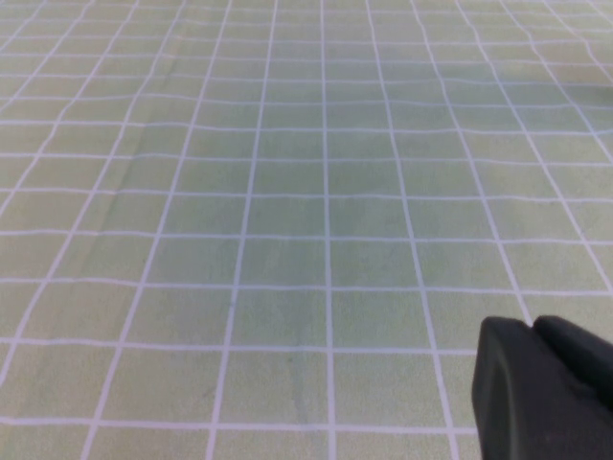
### How far off is pixel (417,421) from whoever took this picture? Tell me briefly.
Around 0.240 meters.

### depth from camera for pixel (151,157)
Tell me briefly.
The camera is 0.401 meters from pixel (151,157).

### Given pixel (449,321) and pixel (15,132), return the one closer to the camera. Tell me briefly.
Pixel (449,321), it seems.

